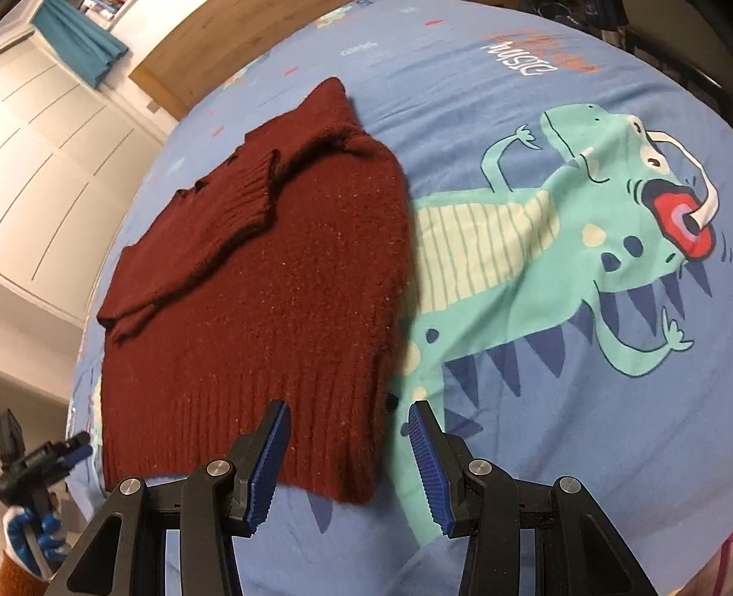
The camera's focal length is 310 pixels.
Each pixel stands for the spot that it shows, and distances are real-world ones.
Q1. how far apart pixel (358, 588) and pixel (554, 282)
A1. Close to 20.8 centimetres.

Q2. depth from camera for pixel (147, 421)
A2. About 25.1 centimetres from the camera.

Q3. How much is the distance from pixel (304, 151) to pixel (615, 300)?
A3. Roughly 27.6 centimetres in a straight line.

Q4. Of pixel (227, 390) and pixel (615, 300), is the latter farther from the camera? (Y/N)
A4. N

